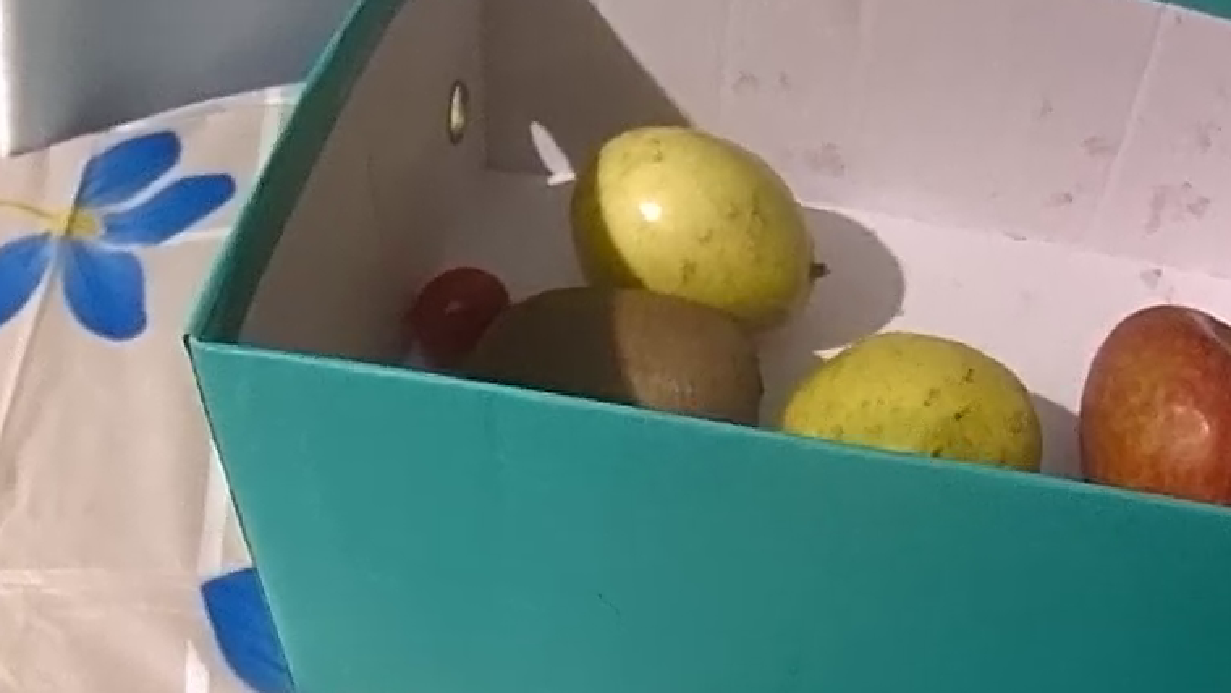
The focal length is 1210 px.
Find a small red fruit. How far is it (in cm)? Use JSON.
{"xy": [456, 306], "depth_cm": 31.8}
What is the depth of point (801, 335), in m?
0.338
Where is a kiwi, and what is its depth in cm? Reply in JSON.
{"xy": [655, 352], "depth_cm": 28.1}
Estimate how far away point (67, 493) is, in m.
0.307
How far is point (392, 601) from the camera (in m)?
0.227
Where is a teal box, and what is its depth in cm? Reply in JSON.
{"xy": [1023, 140], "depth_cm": 34.2}
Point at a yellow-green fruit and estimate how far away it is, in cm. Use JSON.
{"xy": [673, 212], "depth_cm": 29.3}
